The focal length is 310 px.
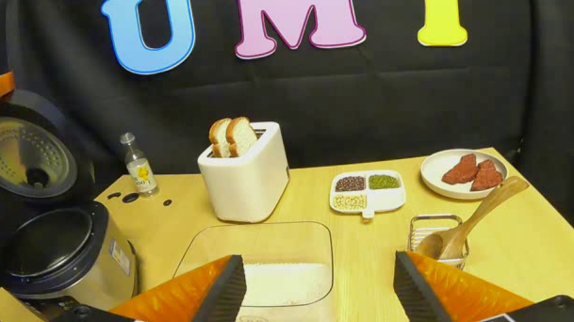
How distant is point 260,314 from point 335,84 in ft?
2.240

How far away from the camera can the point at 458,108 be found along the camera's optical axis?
2.686 ft

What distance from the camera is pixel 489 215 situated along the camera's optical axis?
47.6 cm

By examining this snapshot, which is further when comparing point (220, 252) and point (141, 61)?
point (141, 61)

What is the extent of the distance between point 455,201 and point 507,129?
1.842 feet

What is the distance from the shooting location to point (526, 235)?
0.391 meters

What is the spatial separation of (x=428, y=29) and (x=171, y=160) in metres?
0.919

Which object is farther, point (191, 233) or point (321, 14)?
point (321, 14)

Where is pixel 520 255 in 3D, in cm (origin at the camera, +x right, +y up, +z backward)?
(36.9, -19.3, -35.9)

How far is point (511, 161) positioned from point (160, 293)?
1.189m

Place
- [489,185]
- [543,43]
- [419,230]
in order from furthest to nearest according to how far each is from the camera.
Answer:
1. [543,43]
2. [489,185]
3. [419,230]

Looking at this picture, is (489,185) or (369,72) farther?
(369,72)

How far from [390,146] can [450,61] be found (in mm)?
349

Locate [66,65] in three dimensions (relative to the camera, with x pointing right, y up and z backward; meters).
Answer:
(-0.733, 0.315, -0.739)

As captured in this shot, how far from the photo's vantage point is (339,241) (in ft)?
1.699

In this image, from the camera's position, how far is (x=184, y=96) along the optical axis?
0.844 m

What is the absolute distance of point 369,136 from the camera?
2.832ft

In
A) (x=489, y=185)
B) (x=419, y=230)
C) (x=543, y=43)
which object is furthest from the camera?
(x=543, y=43)

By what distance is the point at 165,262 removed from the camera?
1.702 ft

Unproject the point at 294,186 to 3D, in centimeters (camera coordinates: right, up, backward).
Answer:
(1.7, -7.2, -72.7)

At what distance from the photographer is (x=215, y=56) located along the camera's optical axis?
0.777m

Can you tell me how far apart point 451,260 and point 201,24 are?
837 mm

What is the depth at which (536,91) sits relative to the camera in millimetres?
738
